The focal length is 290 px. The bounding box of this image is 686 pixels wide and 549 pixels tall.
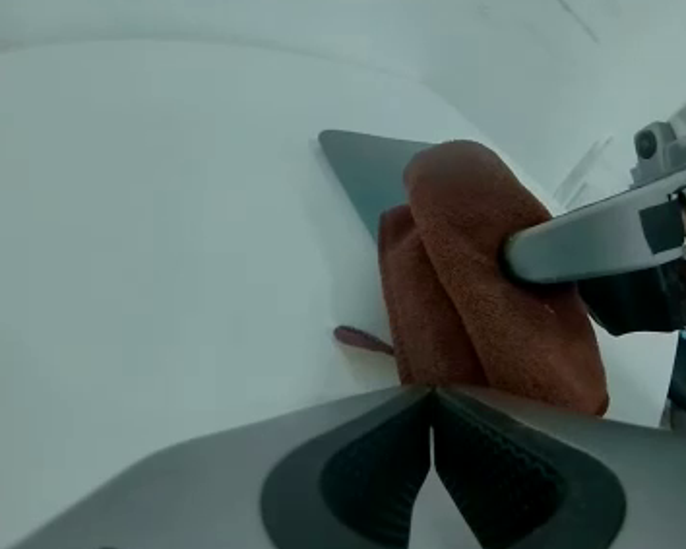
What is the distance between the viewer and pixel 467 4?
0.385 meters

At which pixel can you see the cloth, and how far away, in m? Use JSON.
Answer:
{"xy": [481, 282], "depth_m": 0.118}

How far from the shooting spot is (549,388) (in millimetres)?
93

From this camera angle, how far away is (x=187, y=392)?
0.429 feet

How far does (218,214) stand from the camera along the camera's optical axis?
0.645 ft

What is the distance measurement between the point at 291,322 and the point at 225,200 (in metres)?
0.103

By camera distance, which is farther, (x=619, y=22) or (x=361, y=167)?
(x=619, y=22)

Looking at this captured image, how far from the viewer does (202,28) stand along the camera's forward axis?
13.16 inches

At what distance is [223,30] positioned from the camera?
346mm

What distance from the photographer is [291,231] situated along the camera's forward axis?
20.1 centimetres

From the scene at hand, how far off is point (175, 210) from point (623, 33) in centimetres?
122.7

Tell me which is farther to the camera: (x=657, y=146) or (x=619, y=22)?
(x=619, y=22)

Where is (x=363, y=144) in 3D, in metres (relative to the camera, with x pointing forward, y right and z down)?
(0.288, 0.016, -0.134)

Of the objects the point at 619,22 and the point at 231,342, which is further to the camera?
the point at 619,22

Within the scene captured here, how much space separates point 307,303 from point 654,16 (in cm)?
138.6

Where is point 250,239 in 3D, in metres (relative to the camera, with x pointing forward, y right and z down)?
(0.190, -0.059, -0.021)

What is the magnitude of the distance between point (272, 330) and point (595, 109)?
133.9 cm

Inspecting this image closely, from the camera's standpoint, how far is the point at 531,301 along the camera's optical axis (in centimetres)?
11.0
